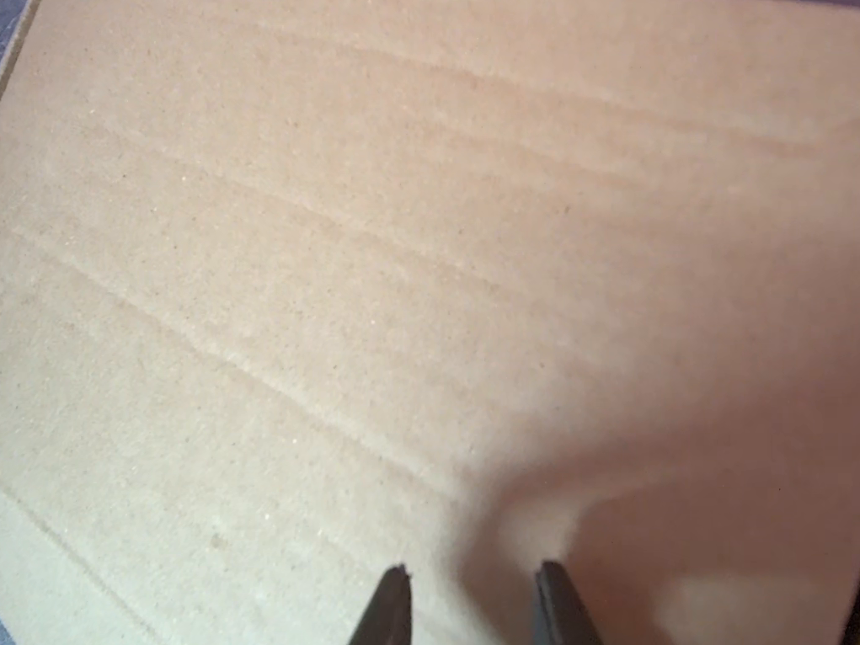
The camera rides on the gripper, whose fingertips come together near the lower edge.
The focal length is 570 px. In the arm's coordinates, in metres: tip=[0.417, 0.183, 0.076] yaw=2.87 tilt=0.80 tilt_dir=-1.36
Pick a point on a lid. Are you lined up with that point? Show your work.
Lid: at (411, 267)
Where the gripper would land, going straight down: (483, 593)
Offset right in the picture: about -0.016 m
Offset up in the picture: about 0.057 m
Picture right, in the arm's axes = (cos(yaw), sin(yaw)) = (cos(2.87), sin(2.87)) = (-0.963, 0.268)
Picture up, in the arm's axes = (-sin(yaw), cos(yaw)) = (-0.268, -0.963)
Move = offset right * picture right + offset up * picture up = -0.016 * (-0.963, 0.268) + 0.057 * (-0.268, -0.963) = (0.000, -0.059) m
New position = tip + move = (0.417, 0.183) + (0.000, -0.059) = (0.417, 0.124) m
Distance to move = sqrt(0.000^2 + (-0.059)^2) = 0.059 m
Lined up (within 0.02 m)? 0.059 >= 0.02, so no
